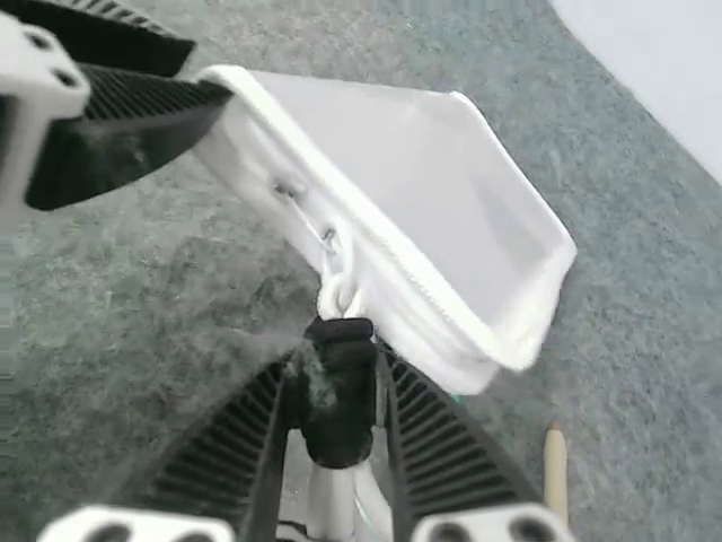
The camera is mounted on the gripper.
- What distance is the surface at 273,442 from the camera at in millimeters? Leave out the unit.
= 103
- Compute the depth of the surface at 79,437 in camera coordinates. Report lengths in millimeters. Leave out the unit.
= 211
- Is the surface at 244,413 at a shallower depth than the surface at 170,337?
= Yes
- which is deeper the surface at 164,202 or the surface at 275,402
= surface at 164,202
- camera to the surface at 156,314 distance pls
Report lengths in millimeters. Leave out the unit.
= 246
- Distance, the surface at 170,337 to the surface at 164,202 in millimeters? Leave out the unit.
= 82
